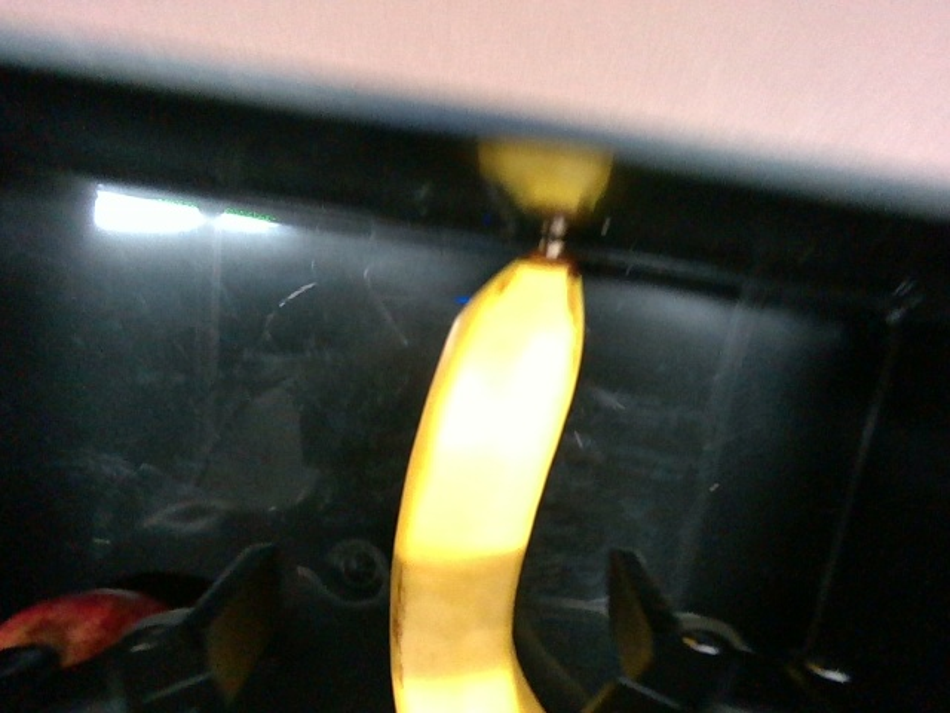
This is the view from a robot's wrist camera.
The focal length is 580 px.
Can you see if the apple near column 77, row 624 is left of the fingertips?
yes
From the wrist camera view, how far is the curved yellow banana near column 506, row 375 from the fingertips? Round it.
It's 3 in.
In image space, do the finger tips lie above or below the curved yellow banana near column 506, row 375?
The finger tips appear below the curved yellow banana near column 506, row 375 in the image.
